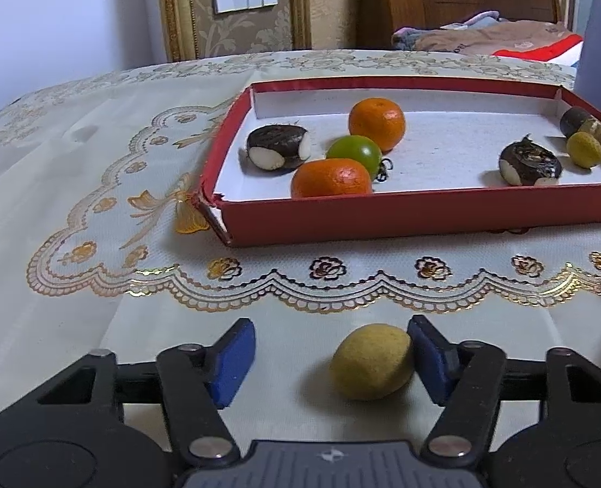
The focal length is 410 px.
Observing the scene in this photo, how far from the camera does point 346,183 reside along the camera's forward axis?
20.4cm

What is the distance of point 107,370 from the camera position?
8.7 cm

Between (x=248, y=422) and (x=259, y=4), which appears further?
(x=259, y=4)

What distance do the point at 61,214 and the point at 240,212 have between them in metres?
0.154

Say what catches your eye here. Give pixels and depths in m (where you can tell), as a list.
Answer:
- red tray [444,211]: 0.199 m
- cream lace cloth [63,194]
- yellow fruit [372,368]: 0.127 m

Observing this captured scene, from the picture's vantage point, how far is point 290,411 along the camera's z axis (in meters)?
0.141

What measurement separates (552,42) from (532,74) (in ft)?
3.618

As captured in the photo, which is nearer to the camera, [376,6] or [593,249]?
[593,249]

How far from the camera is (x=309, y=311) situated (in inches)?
7.06

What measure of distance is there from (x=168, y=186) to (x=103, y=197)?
50mm

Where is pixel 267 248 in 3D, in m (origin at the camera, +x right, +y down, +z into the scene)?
(-0.017, 0.002, 0.214)

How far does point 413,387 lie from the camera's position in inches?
5.60

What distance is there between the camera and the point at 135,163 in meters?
0.307

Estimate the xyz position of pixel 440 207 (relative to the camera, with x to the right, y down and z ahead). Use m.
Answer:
(0.070, -0.018, 0.197)

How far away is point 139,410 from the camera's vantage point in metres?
0.139

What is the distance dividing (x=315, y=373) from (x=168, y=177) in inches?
7.59

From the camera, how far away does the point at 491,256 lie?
0.648 feet

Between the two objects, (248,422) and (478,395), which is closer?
(478,395)
